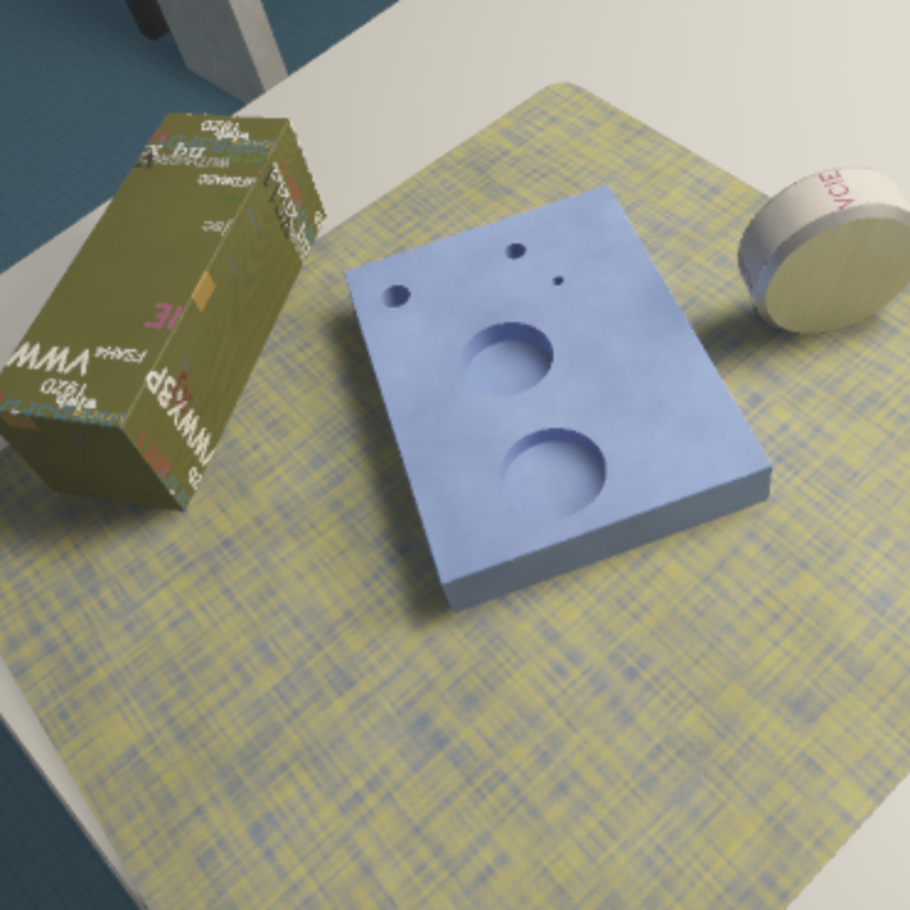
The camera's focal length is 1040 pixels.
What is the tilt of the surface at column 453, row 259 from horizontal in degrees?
0
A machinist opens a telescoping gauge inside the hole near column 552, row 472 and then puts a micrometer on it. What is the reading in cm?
4.9
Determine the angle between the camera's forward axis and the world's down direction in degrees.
36
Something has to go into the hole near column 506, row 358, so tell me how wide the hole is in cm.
4.7
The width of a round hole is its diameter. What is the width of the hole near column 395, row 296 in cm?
1.6
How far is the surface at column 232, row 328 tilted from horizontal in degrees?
90
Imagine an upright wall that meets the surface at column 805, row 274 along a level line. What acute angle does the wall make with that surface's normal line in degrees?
90
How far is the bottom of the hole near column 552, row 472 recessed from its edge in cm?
1.1
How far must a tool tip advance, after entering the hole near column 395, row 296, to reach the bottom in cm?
1.3
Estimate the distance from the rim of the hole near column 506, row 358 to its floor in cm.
1.4
